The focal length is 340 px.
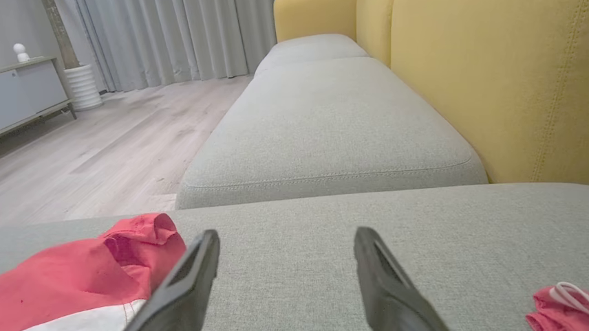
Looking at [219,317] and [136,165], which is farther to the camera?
[136,165]

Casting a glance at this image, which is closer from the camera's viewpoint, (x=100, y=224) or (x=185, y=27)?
(x=100, y=224)

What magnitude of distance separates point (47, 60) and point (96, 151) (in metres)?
1.166

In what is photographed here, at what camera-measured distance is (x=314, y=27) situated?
8.748 feet

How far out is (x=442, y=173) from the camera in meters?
0.560

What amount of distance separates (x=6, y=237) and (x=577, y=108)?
0.791 metres

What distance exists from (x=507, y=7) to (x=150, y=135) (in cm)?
195.2

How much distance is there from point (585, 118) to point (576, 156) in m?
0.054

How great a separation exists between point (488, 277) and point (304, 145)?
0.417 metres

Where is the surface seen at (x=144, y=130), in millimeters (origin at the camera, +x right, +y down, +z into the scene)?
(-977, -229, 2224)

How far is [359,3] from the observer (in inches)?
92.76

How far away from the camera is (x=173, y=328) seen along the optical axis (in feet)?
0.229

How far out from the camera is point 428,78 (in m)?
0.960

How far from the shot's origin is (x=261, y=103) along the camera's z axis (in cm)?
93.6

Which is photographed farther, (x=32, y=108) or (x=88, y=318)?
(x=32, y=108)

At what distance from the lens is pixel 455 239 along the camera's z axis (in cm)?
31.7

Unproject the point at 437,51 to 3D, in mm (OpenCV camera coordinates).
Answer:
(352, -279, 887)

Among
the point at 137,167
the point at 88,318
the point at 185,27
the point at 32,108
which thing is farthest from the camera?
the point at 185,27

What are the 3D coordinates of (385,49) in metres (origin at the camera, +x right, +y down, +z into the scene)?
(0.394, -0.500, 1.564)

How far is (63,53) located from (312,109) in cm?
311.6

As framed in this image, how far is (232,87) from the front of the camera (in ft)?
10.339

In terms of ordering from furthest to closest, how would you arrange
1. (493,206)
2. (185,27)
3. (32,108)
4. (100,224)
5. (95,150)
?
(185,27) > (32,108) > (95,150) > (100,224) > (493,206)

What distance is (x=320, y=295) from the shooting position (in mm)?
261
